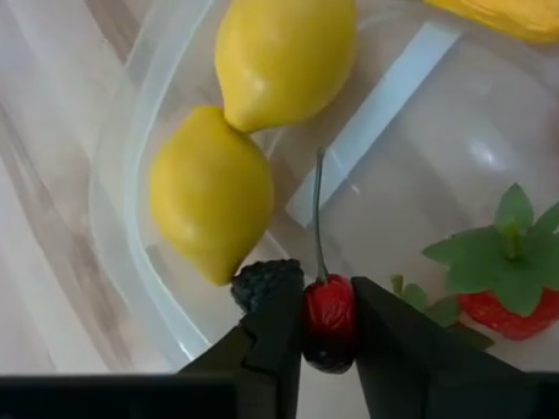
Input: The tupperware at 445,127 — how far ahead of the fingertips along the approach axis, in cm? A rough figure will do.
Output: 5 centimeters
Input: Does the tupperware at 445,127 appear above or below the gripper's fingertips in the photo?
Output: above
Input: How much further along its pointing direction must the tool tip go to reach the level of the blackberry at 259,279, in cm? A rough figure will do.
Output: 3 centimeters
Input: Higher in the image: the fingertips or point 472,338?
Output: the fingertips
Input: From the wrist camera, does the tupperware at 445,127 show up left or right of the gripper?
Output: right
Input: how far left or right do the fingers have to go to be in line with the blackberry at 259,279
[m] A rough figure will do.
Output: 0.02 meters left
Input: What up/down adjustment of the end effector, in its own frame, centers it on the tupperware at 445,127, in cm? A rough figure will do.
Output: 4 centimeters up
